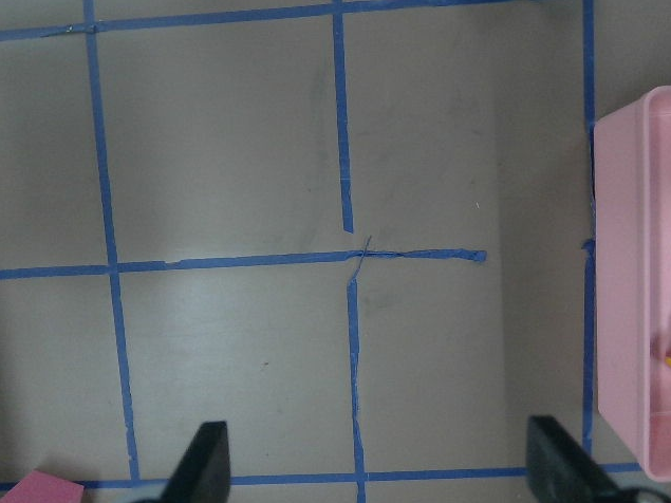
1. Depth of pixel <58, 183> from the viewer? Report lengths in centimetres.
49.5 centimeters.
2. Depth of pixel <555, 136> from the viewer? Report lengths in centimetres.
47.0 centimeters.
3. Depth of pixel <560, 241> from the viewer? Report lengths in centimetres.
48.1 centimeters.
4. Depth of pixel <49, 181> from the viewer? Report lengths in centimetres.
49.5 centimeters.
5. Depth of pixel <170, 438> from the viewer? Report lengths in centimetres.
52.1 centimeters.
6. Depth of pixel <417, 445> from the viewer? Report lengths in centimetres.
51.0 centimeters.
7. I'd like to know the distance between pixel <49, 181> and pixel <170, 438>. Report lengths in centimetres.
29.3 centimeters.
